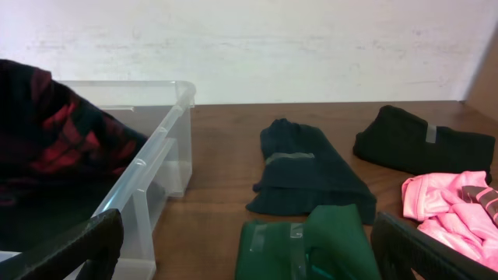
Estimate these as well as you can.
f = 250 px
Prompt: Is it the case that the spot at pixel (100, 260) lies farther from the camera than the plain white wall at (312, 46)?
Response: no

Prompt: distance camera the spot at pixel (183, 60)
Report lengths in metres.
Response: ~0.57 metres

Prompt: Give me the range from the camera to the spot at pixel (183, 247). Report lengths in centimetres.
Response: ~28 centimetres

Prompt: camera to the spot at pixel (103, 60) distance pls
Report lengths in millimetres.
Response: ~563 millimetres

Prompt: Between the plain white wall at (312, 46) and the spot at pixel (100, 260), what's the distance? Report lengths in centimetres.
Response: ~57 centimetres

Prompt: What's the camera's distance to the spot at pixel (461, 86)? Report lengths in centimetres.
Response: ~61 centimetres

